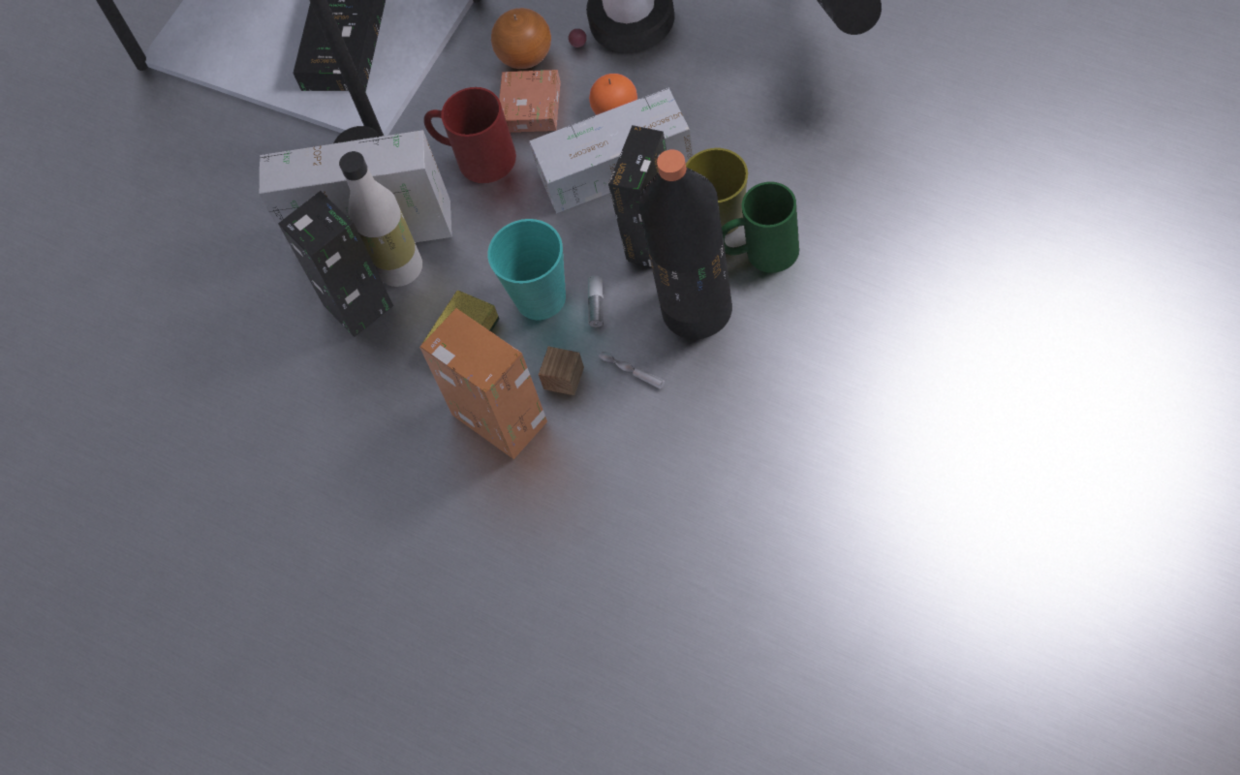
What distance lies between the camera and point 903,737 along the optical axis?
5.910ft

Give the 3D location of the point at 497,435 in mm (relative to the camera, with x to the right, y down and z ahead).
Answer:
(-144, 56, 1982)

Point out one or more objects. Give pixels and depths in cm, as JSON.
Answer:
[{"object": "box", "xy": [484, 383], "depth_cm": 187.5}]

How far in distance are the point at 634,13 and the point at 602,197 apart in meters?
0.266

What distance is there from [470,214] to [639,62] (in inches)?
12.55

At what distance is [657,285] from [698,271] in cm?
8.2

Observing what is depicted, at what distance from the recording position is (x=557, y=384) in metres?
2.033

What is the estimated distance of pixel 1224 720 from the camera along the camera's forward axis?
5.794 ft

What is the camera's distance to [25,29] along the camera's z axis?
8.052ft

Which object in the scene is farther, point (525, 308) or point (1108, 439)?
point (525, 308)

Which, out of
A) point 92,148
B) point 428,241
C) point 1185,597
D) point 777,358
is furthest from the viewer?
point 92,148

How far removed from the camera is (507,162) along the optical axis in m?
2.202

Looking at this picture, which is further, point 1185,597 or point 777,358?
point 777,358

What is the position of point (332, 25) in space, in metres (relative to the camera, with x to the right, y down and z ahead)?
(-0.348, -0.438, 2.041)

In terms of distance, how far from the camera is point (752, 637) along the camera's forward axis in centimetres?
187.6

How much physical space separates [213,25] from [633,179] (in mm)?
772

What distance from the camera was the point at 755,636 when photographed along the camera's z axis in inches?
73.84

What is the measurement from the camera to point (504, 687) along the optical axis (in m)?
1.886
